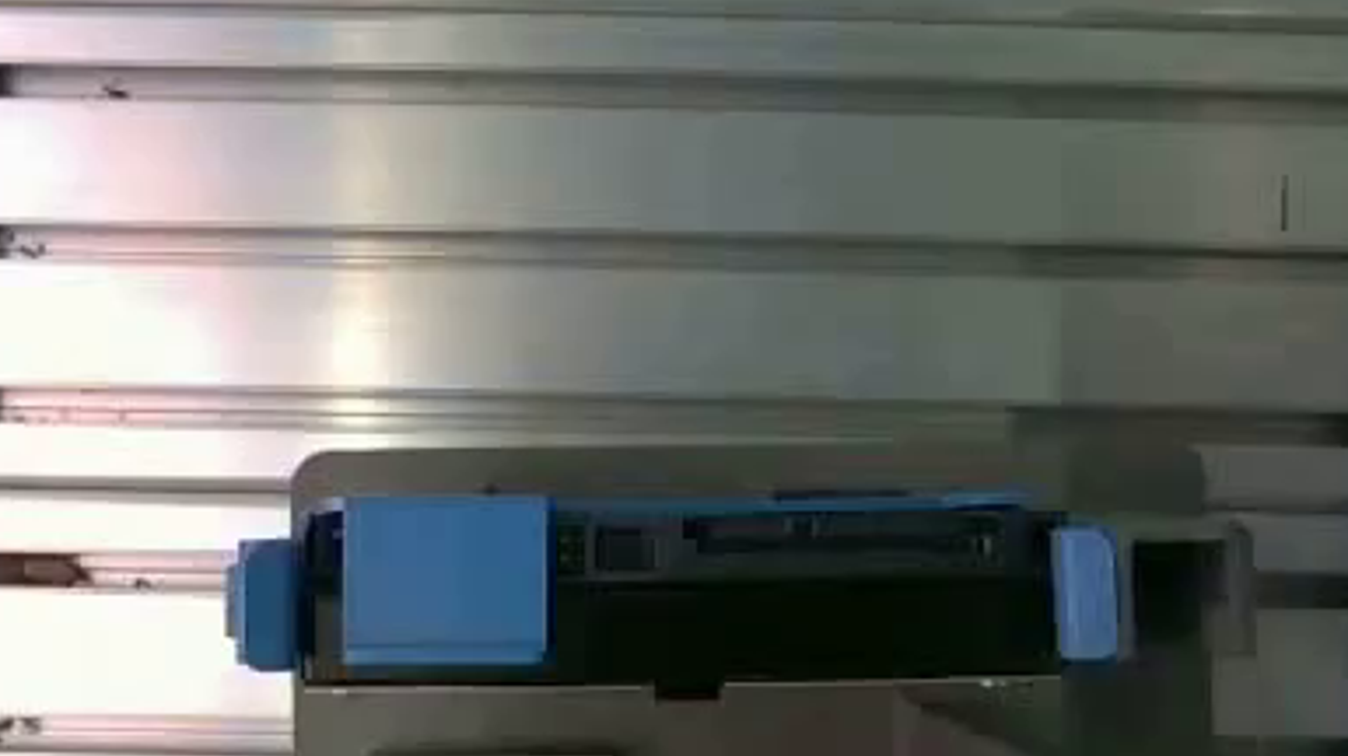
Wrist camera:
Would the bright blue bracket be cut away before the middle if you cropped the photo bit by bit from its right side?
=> no
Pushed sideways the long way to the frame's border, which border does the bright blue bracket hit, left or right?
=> right
